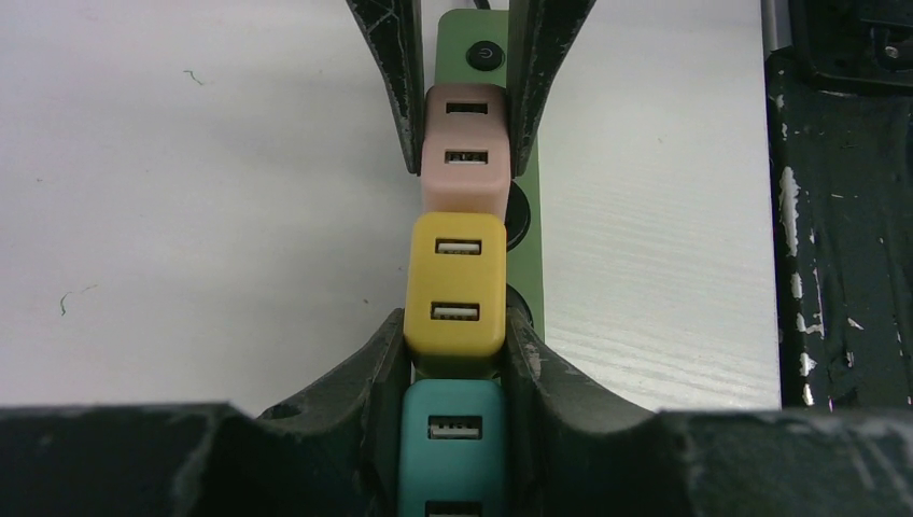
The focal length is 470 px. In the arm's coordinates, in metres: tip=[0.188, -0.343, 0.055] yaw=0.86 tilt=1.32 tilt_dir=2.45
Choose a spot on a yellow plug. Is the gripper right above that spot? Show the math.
Yellow plug: at (454, 281)
Where the gripper would land: (457, 318)
Error right in the image ≈ 0.002 m
Error up in the image ≈ -0.001 m
Image right, in the arm's axes = (cos(yaw), sin(yaw)) = (cos(0.86), sin(0.86)) = (0.652, 0.758)
Image up, in the arm's axes = (-sin(yaw), cos(yaw)) = (-0.758, 0.652)
Move = error right × image right + error up × image up = 0.002 × (0.652, 0.758) + (-0.001) × (-0.758, 0.652) = (0.002, 0.001) m
New position = tip + move = (0.188, -0.343) + (0.002, 0.001) = (0.190, -0.342) m
Distance to move = √(0.002² + 0.001²) = 0.002 m
Lined up (within 0.02 m)? 0.002 < 0.02, so yes
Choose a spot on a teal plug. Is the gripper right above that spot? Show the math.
Teal plug: at (452, 442)
Where the gripper would land: (457, 318)
Error right in the image ≈ 0.001 m
Error up in the image ≈ -0.040 m
Image right, in the arm's axes = (cos(yaw), sin(yaw)) = (cos(0.86), sin(0.86)) = (0.652, 0.758)
Image up, in the arm's axes = (-sin(yaw), cos(yaw)) = (-0.758, 0.652)
Move = error right × image right + error up × image up = 0.001 × (0.652, 0.758) + (-0.040) × (-0.758, 0.652) = (0.031, -0.025) m
New position = tip + move = (0.188, -0.343) + (0.031, -0.025) = (0.219, -0.368) m
Distance to move = √(0.031² + (-0.025)²) = 0.040 m
Lined up (within 0.02 m)? 0.040 ≥ 0.02, so no
